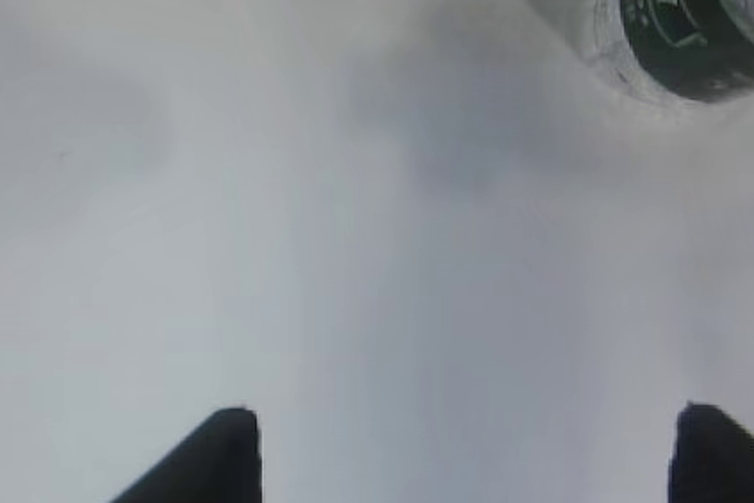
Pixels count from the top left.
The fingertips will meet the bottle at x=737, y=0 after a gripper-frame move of 0.066 m to the right, 0.050 m up and 0.119 m forward.
